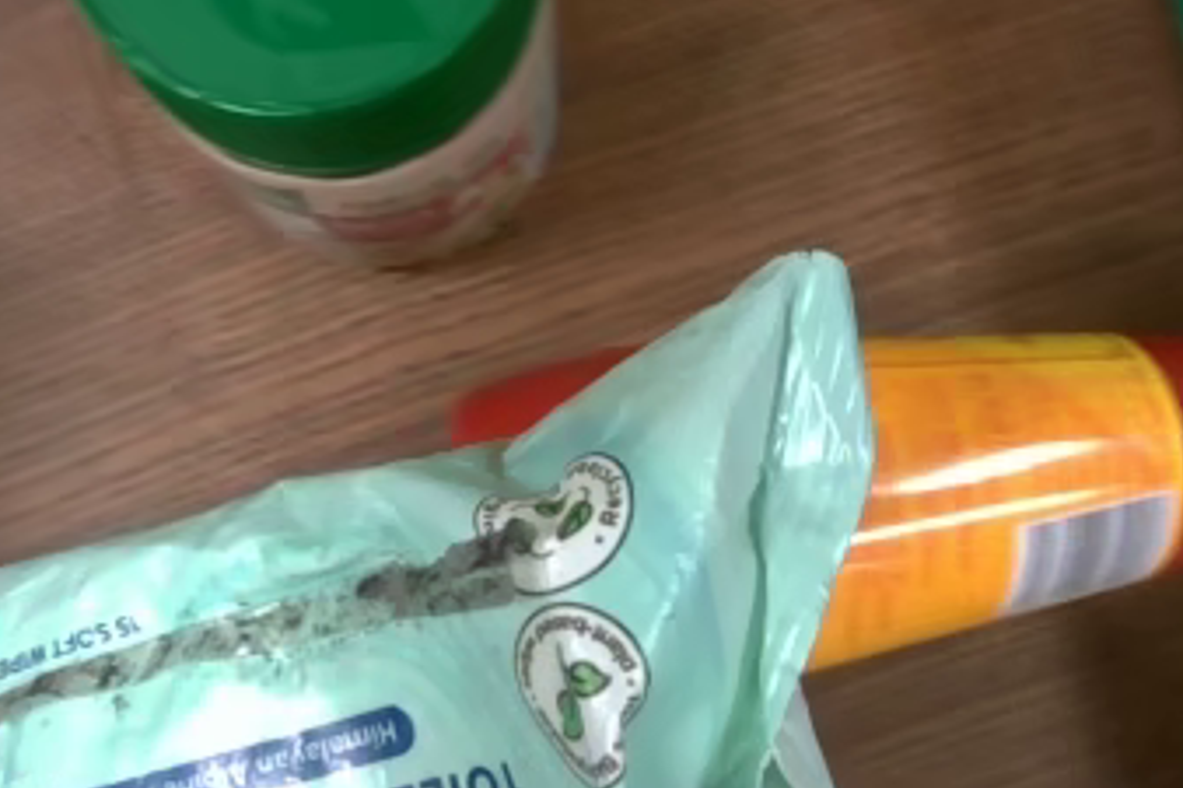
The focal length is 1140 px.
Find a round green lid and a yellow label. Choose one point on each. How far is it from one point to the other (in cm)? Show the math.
Round green lid: at (313, 1), depth ~ 14.9 cm
Yellow label: at (1027, 499), depth ~ 18.2 cm
Difference in the image plane ~ 12.4 cm
Depth difference = 18.2 - 14.9 = 3.3 cm
Total distance = sqrt(difference in the image plane**2 + depth difference**2) = sqrt(12.4**2 + 3.3**2) = 12.8 cm
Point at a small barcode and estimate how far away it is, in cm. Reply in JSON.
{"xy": [1090, 555], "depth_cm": 18.8}
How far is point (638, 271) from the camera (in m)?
0.234
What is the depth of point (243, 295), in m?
0.233
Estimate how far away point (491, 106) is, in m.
0.171
